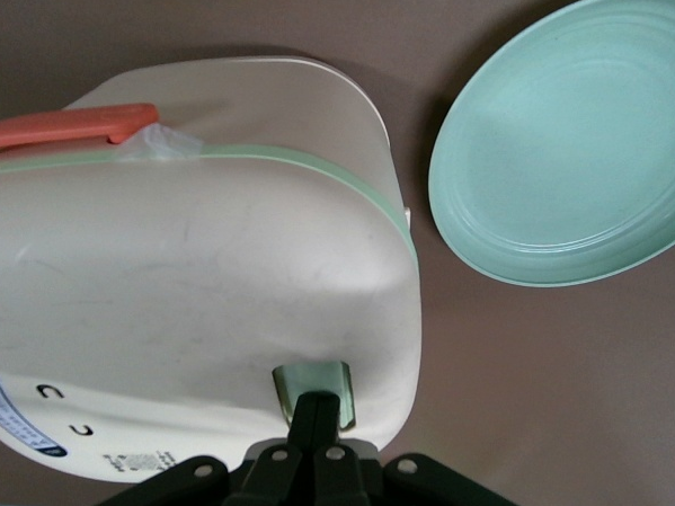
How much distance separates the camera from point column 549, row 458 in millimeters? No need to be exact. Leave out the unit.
538
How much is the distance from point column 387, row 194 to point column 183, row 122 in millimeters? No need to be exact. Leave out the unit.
76
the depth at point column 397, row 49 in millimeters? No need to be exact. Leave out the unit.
250
